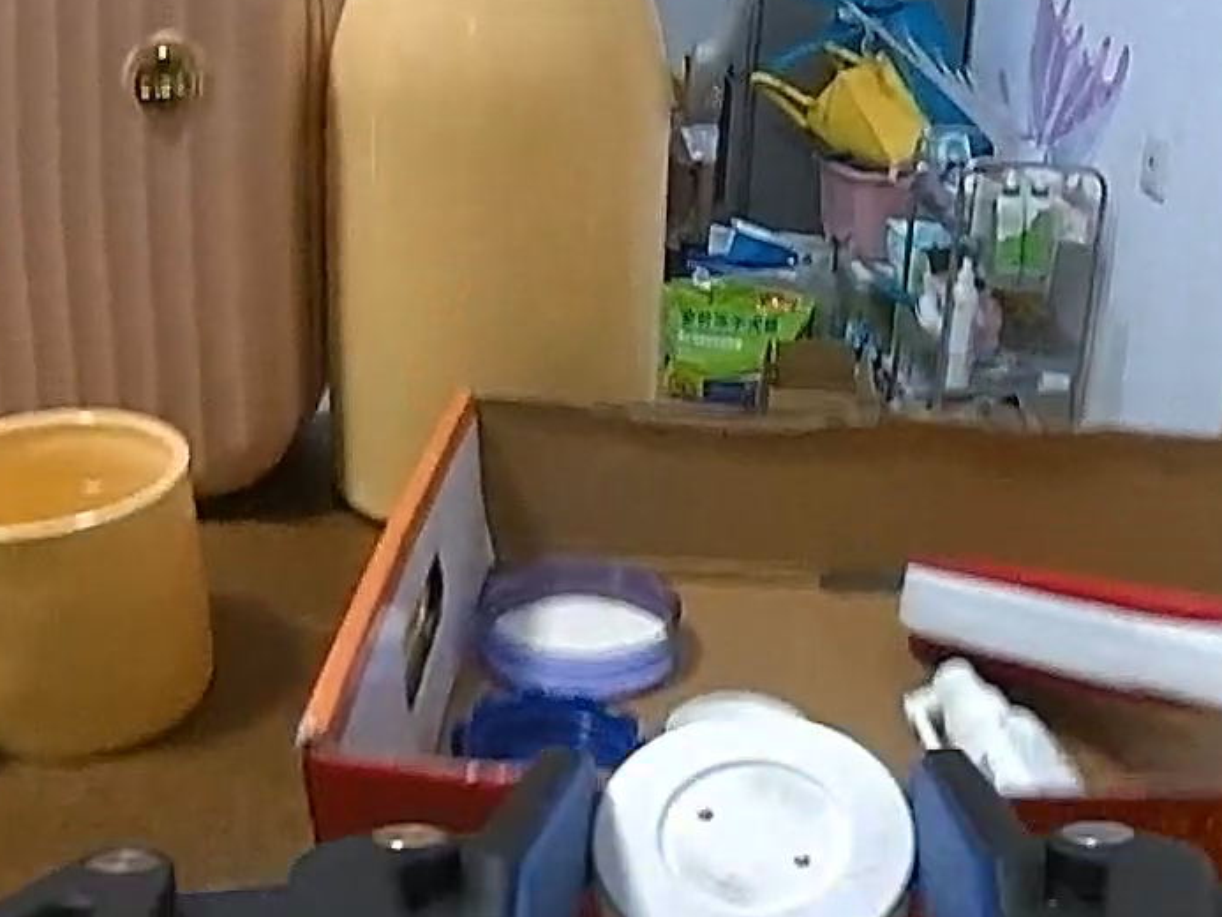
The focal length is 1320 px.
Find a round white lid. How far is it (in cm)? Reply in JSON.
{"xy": [757, 836], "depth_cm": 13.4}
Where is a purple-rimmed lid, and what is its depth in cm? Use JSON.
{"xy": [581, 628], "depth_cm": 44.5}
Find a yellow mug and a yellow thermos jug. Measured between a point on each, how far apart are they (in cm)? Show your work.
Yellow mug: pixel (37, 581), depth ≈ 32.9 cm
Yellow thermos jug: pixel (505, 184), depth ≈ 47.7 cm
Gap across the image ≈ 17.3 cm
Depth gap = 47.7 - 32.9 = 14.8 cm
Distance = sqrt(gap across the image^2 + depth gap^2) = sqrt(17.3^2 + 14.8^2) = 22.8 cm
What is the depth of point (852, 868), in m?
0.132
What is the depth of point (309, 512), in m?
0.530
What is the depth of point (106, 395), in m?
0.480
